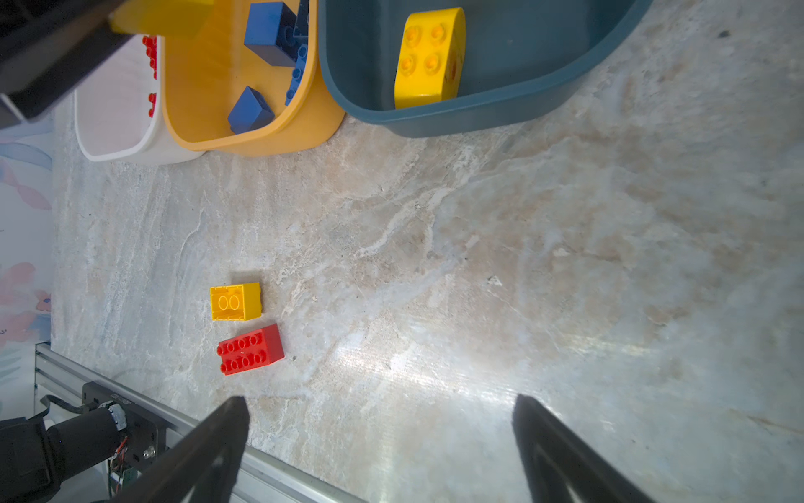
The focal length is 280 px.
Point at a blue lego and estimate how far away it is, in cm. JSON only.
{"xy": [272, 42], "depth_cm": 22.8}
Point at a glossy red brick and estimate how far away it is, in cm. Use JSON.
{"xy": [249, 351], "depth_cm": 26.7}
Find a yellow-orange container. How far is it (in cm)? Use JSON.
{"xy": [210, 65], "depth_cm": 27.3}
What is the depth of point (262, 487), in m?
0.285
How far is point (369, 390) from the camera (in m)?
0.234
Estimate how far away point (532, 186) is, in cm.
18.4
